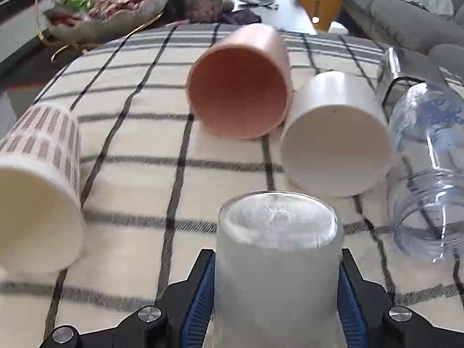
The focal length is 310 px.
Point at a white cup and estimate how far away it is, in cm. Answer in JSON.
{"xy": [335, 137], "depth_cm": 16.5}
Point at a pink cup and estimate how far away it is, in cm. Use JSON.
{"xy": [240, 82], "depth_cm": 20.5}
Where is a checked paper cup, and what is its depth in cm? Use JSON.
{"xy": [25, 191], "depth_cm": 9.9}
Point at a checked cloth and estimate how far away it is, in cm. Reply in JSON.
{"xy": [139, 166], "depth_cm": 19.1}
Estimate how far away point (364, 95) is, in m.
0.17
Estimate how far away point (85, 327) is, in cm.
11.3
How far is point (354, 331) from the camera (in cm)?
7.7
